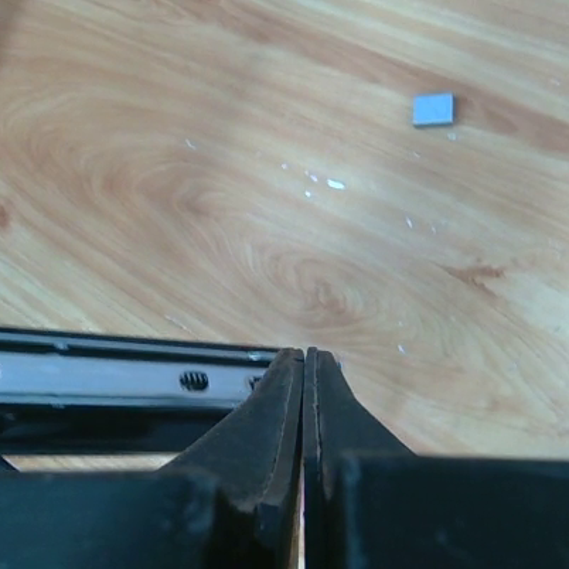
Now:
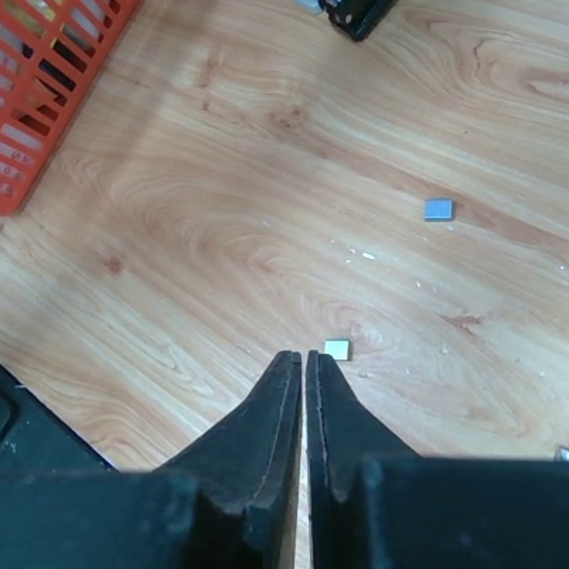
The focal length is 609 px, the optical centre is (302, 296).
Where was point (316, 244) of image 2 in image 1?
[262, 171]
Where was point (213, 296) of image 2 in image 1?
[130, 253]
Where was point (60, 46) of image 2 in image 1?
out of view
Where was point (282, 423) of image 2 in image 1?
on the gripper
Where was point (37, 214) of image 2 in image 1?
out of view
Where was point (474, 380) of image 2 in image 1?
[496, 358]
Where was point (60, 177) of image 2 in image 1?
out of view
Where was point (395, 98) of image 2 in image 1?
out of view
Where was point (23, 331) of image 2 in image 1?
out of view
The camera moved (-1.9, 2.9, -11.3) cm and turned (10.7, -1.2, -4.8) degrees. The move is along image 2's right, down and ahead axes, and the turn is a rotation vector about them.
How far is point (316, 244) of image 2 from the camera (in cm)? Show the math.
Match in image 1: (262, 171)
Lens distortion: small
Corrected for the turn = (262, 171) rotated by (-10.7, 1.2, 4.8) degrees = (281, 284)
Shift in y = 284 - 244 = 40 px
Pixels from centre = 284 - 296 = -12 px
Depth = (focal length * move down - pixels from centre * move ahead) / shift = (609 * 2.9 - (-12) * (-11.3)) / 40 = (1766.1 - 135.6) / 40 = 1630.5 / 40 = 40.8 cm
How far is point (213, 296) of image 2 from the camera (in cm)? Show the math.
Match in image 1: (130, 253)
Lens distortion: small
Corrected for the turn = (130, 253) rotated by (-10.7, 1.2, 4.8) degrees = (143, 353)
Shift in x = 143 - 213 = -70 px
Pixels from centre = 143 - 302 = -159 px
Depth = (focal length * move right - pixels from centre * move ahead) / shift = (609 * (-1.9) - (-159) * (-11.3)) / (-70) = (-1157.1 - 1796.7) / (-70) = -2953.8 / (-70) = 42.2 cm
